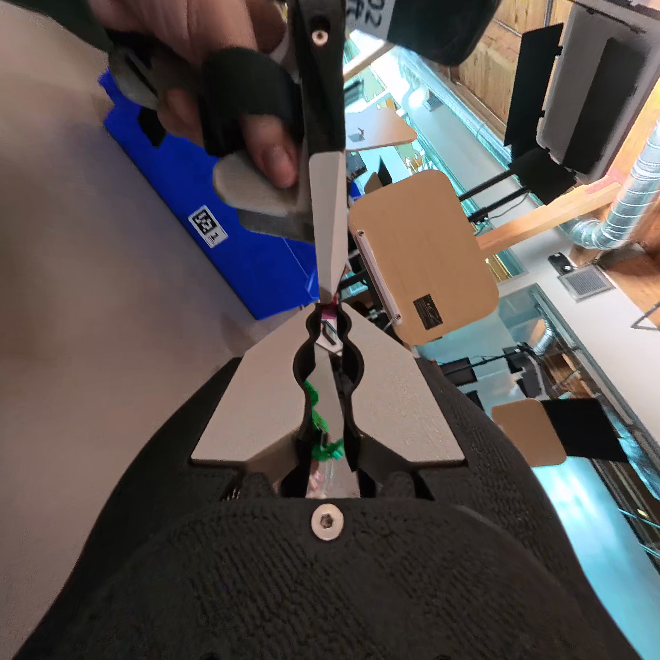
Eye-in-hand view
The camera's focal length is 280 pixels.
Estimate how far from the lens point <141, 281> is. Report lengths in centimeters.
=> 24.8
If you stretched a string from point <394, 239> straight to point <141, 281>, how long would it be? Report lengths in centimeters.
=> 48.4
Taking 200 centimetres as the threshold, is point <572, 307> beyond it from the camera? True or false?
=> true
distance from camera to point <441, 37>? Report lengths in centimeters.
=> 14.8
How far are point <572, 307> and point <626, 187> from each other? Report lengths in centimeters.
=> 168.5
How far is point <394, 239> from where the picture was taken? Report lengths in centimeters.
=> 59.0
